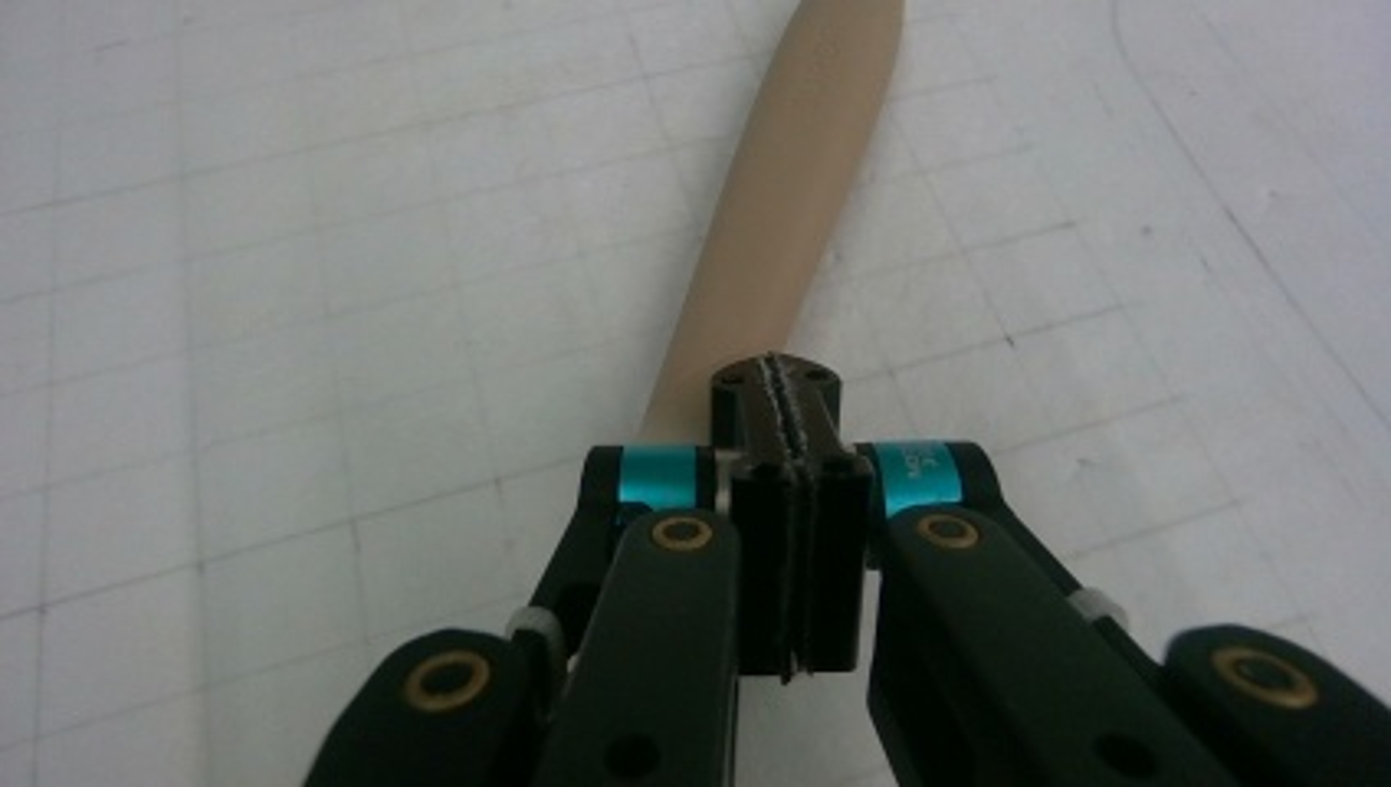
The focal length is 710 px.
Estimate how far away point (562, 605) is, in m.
0.069
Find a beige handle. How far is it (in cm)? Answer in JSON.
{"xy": [815, 116], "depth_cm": 12.6}
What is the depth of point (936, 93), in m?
0.151
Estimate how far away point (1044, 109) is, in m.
0.150
